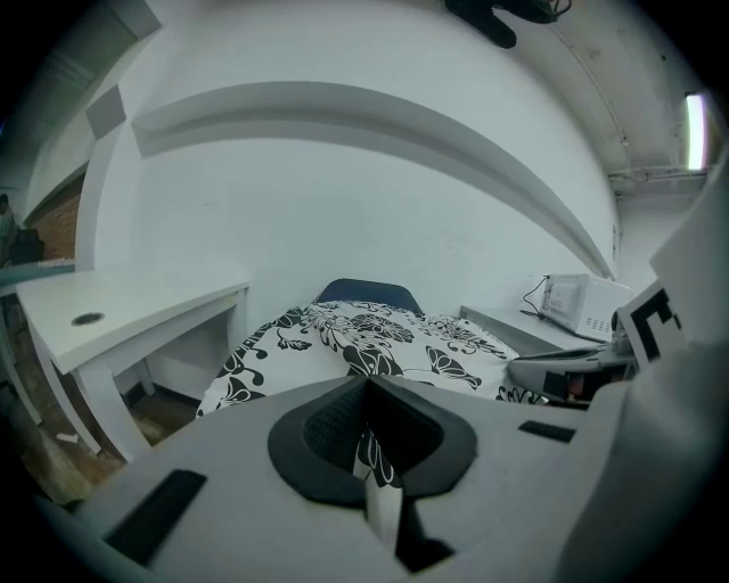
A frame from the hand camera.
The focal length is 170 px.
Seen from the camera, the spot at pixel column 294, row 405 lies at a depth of 2.7 inches.
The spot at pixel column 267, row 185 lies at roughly 15.9 inches from the camera.
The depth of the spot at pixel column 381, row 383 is 3.6 inches.
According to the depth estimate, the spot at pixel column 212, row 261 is 16.6 inches from the camera.
